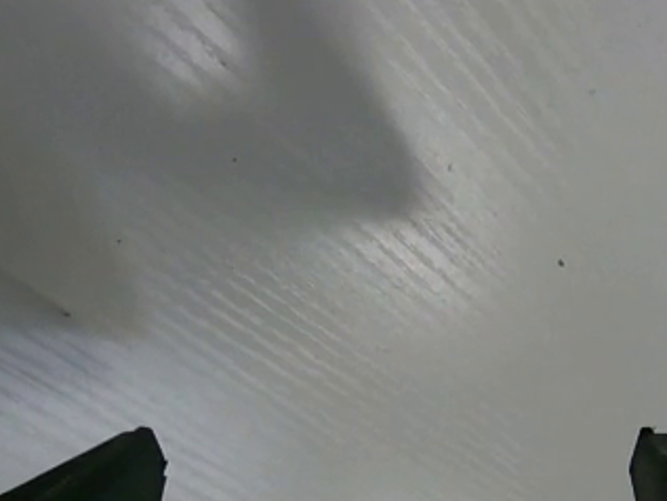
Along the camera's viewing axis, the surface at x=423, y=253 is eighteen centimetres out.
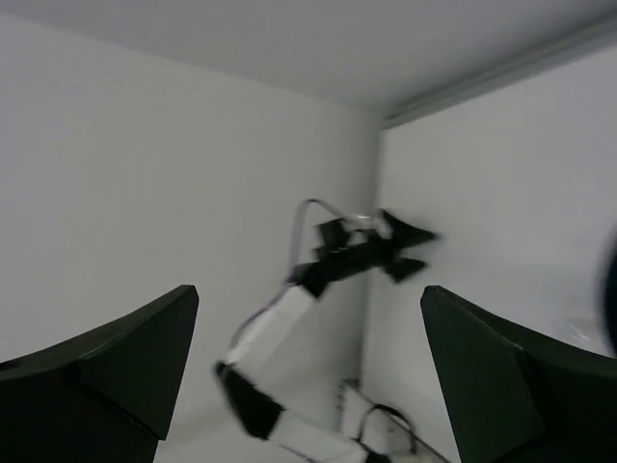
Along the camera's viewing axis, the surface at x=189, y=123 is seventy-nine centimetres out.
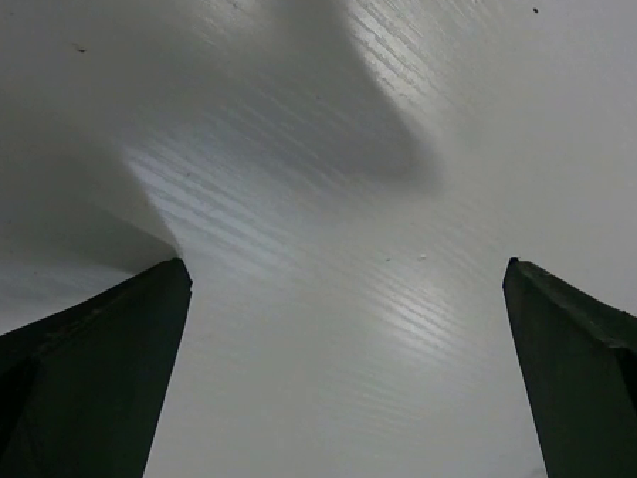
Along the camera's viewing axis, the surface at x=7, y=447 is eight centimetres out.
